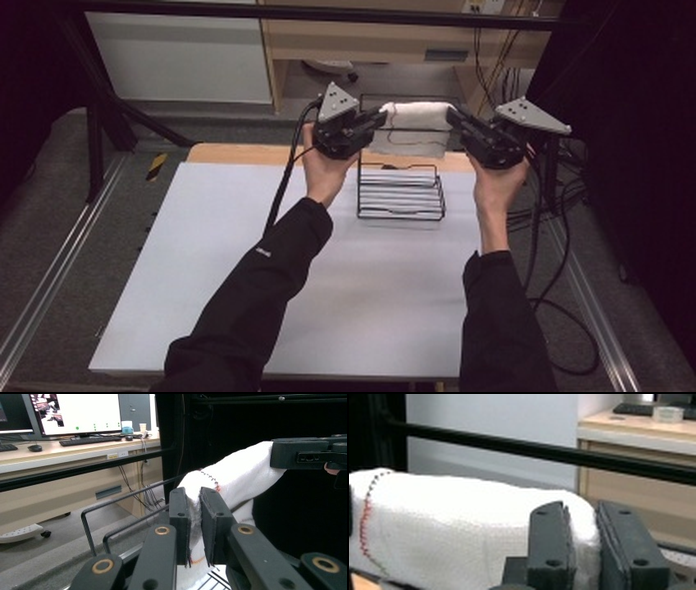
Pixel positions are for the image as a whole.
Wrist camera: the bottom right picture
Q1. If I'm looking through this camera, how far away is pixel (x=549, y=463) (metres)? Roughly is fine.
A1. 1.50 metres

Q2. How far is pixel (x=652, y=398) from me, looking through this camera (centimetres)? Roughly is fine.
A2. 180 centimetres

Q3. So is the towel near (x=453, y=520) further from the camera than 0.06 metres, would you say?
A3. yes

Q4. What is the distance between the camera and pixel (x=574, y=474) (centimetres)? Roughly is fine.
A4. 146 centimetres

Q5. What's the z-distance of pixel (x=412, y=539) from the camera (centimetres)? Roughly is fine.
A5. 15 centimetres

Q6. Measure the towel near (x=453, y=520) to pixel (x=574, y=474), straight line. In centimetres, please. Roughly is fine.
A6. 134 centimetres

